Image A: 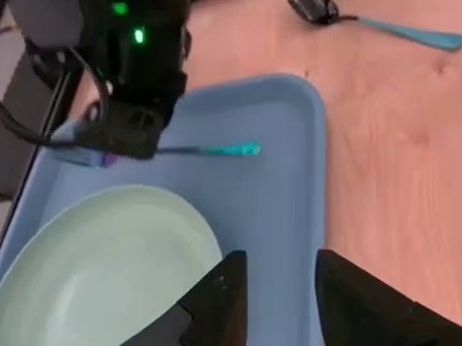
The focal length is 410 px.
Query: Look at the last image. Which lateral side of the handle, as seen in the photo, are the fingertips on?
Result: left
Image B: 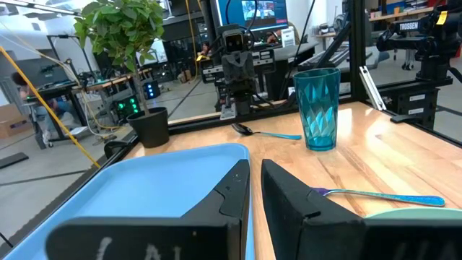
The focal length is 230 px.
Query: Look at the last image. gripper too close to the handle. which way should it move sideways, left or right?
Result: left
